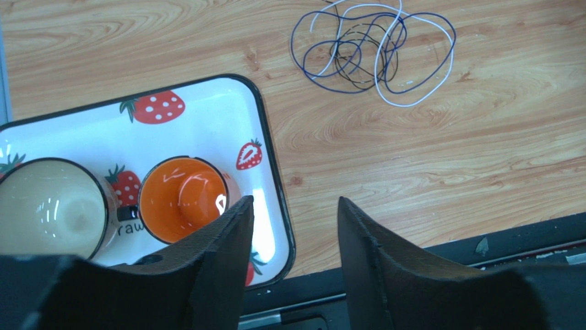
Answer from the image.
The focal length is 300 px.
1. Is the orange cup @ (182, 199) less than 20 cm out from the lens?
No
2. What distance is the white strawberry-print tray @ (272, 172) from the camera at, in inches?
From the lens, the white strawberry-print tray @ (272, 172) is about 14.5 in away.
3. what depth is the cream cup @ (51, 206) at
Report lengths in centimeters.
Relative to the camera, the cream cup @ (51, 206) sits at a depth of 34.6 cm.
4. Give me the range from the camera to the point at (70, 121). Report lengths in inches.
The distance from the camera to the point at (70, 121) is 14.8 in.
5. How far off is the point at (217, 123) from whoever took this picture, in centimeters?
Seen from the camera, the point at (217, 123) lies at a depth of 38.1 cm.
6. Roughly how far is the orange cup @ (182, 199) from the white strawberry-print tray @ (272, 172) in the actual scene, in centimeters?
The actual distance between the orange cup @ (182, 199) and the white strawberry-print tray @ (272, 172) is close to 11.4 cm.
